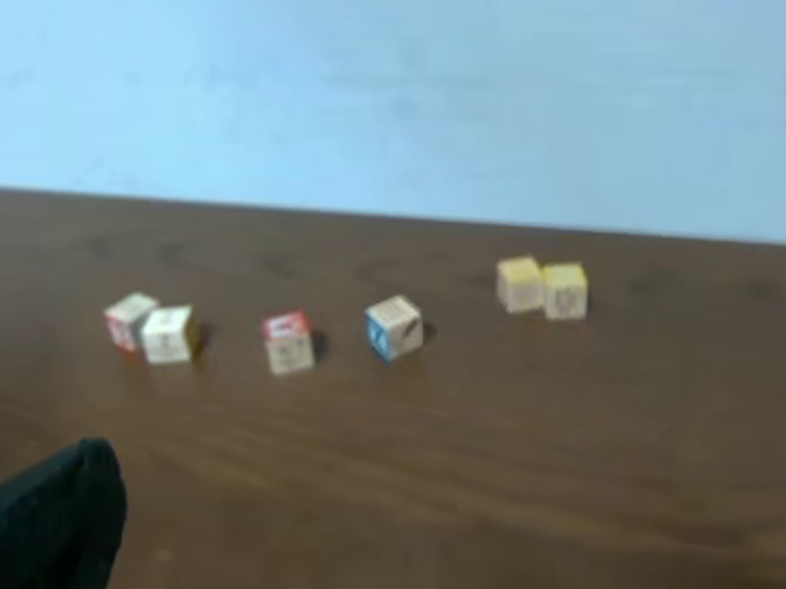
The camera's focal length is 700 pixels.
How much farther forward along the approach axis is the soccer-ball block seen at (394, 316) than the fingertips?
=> 35.3 cm
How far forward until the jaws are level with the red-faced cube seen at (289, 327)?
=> 34.5 cm
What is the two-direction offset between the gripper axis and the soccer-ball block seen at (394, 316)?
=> 4.3 cm left, then 18.2 cm down
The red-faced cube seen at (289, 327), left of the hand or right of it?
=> left
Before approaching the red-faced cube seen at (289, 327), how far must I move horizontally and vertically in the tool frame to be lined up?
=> 11.6 cm left, then 18.7 cm down
